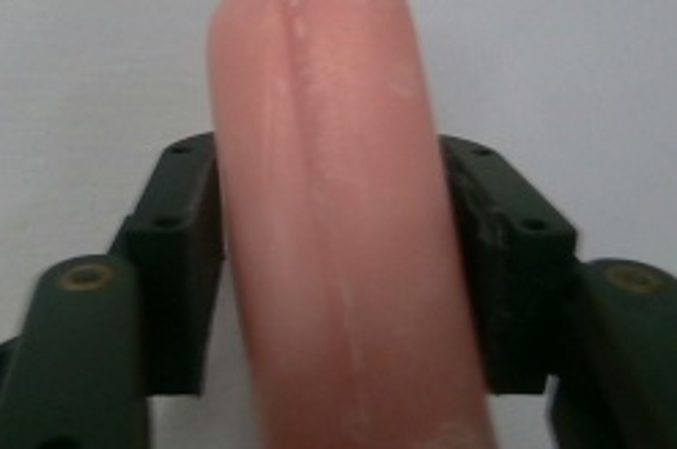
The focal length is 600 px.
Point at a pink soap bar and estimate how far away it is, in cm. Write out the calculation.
Location: (354, 299)
Opposite edges: (236, 270), (452, 234)
Size in the image = sqrt((452 - 236)^2 + (270 - 234)^2) = 219 px
Physical size: about 2.9 cm
Depth = focal length * physical size / size in the image = 600 * 2.9 / 219 = 7.9 cm
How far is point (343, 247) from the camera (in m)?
0.074
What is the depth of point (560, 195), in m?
0.131
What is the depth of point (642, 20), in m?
0.138
